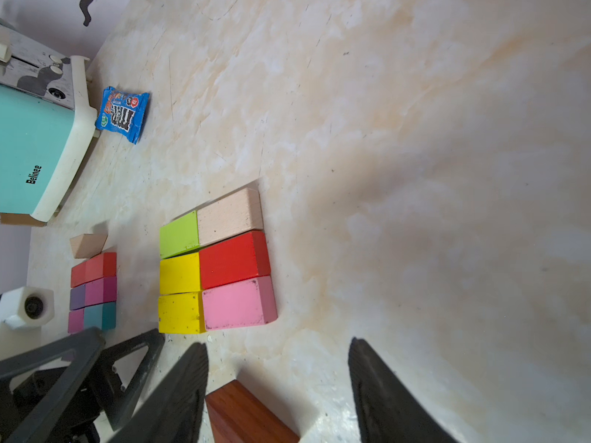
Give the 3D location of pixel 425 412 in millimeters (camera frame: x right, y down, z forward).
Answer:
(31, 43, 65)

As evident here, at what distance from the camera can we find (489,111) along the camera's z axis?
12.6 centimetres

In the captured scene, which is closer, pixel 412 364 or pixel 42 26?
pixel 412 364

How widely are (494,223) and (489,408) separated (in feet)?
0.246

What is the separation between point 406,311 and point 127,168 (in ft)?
1.203

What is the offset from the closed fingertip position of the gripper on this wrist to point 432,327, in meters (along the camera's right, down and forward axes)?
(0.074, 0.001, 0.033)

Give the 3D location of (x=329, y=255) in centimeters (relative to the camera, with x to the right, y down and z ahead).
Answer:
(2.1, 2.0, 16.2)

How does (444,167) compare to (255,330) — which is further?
(255,330)

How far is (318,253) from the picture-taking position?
16.5 cm

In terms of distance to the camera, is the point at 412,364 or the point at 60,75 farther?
the point at 60,75

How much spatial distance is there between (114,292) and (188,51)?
11.47 inches

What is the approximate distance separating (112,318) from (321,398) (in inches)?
11.19

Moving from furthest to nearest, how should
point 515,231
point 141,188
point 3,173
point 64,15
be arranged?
point 64,15 > point 3,173 > point 141,188 > point 515,231

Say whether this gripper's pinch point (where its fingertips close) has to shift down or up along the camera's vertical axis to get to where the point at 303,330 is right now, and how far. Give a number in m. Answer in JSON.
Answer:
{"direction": "down", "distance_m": 0.019}

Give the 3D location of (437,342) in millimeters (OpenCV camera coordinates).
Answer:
(68, 55, 128)

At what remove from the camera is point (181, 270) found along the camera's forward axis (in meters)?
0.216

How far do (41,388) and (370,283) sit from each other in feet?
0.850

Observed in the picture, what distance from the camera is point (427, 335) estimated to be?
13.1 centimetres

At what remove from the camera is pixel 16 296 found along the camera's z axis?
19.9 cm

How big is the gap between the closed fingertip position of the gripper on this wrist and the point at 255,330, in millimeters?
97

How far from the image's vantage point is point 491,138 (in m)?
0.125

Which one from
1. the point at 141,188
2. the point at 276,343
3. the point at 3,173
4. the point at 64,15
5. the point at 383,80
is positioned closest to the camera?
the point at 383,80

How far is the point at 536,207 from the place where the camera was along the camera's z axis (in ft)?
0.378

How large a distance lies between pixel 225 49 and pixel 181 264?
0.200 metres

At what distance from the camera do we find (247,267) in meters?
0.177

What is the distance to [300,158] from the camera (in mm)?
180

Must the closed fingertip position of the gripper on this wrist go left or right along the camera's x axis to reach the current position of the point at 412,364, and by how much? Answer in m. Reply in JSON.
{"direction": "right", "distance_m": 0.065}
